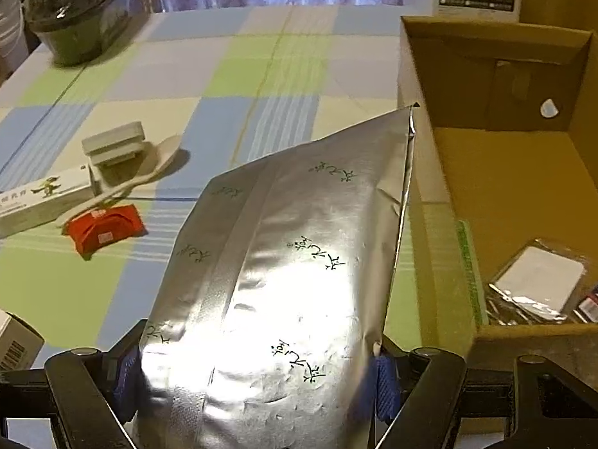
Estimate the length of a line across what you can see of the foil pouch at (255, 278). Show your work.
Actual span: about 5.9 cm
Endpoints: (168, 265), (388, 299)
Apparent span = sqrt((388 - 168)^2 + (299 - 265)^2) = 223 px
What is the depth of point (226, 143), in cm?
50.7
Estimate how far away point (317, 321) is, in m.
0.108
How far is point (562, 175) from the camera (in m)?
0.415
